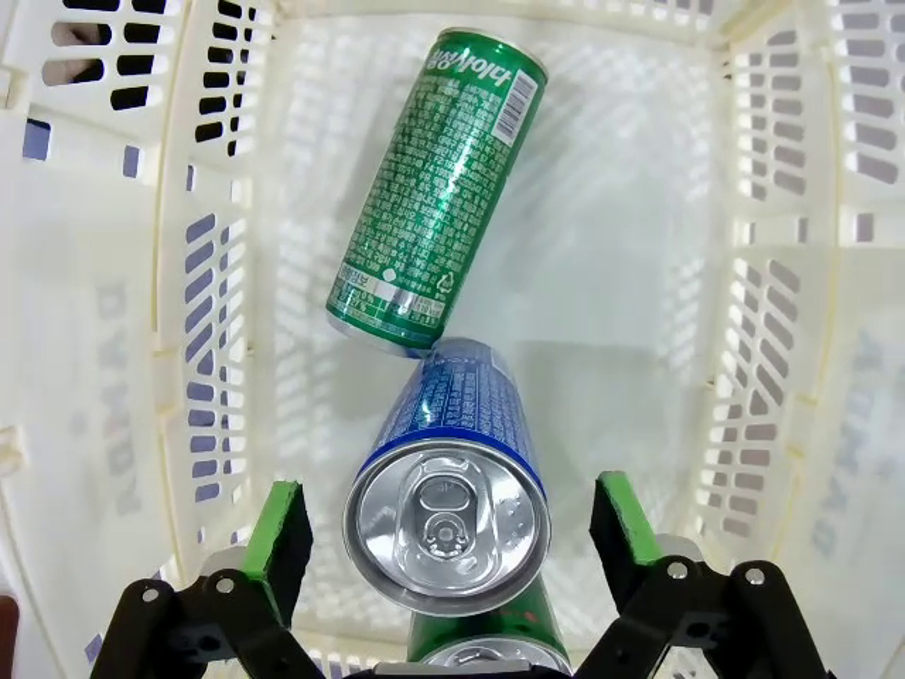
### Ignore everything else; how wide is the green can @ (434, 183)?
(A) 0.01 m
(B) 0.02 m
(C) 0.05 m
(C) 0.05 m

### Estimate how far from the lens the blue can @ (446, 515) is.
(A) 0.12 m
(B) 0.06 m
(A) 0.12 m

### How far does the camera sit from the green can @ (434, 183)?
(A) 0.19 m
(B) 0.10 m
(A) 0.19 m

